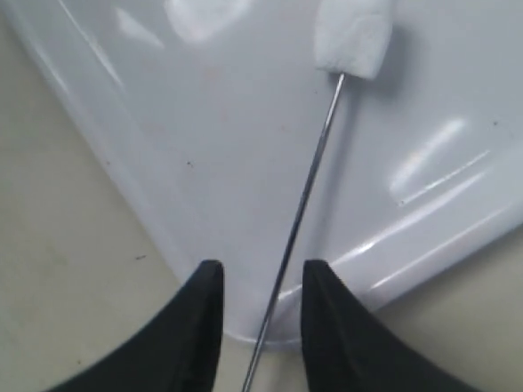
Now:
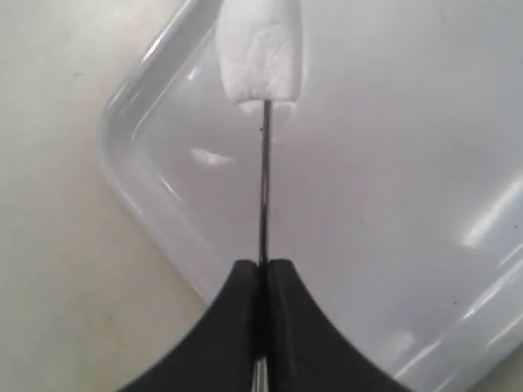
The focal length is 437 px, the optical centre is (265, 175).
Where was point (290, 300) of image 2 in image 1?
on the gripper
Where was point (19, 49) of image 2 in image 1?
out of view
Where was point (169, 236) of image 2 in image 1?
[64, 80]
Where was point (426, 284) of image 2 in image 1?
[375, 183]
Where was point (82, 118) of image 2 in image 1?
out of view
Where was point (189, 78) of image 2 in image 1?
out of view
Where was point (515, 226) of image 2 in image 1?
[497, 126]
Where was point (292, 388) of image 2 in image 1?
on the gripper
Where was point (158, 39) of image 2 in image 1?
out of view
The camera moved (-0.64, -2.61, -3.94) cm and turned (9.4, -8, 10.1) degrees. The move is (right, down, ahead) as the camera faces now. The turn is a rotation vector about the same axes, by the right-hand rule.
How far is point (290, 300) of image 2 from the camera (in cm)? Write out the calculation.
Match in image 1: it moves with the camera, so can't triangulate
Depth ≈ 9.3 cm
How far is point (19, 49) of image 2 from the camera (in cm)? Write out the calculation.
Match in image 1: out of view, so can't triangulate
Depth ≈ 26.1 cm
